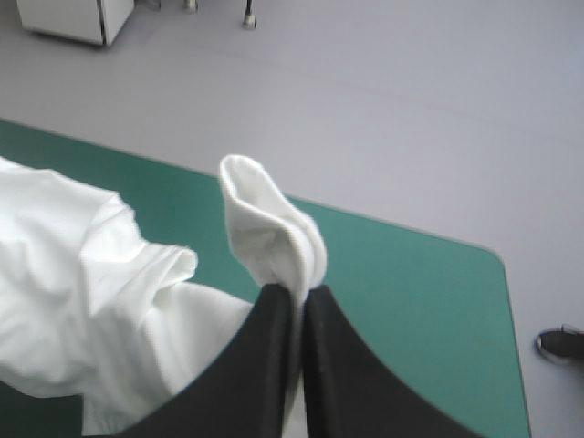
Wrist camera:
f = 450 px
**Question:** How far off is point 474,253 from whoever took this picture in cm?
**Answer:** 77.4

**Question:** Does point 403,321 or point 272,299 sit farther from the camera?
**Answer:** point 403,321

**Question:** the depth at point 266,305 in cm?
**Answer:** 10.3

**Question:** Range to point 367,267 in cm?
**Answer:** 71.2

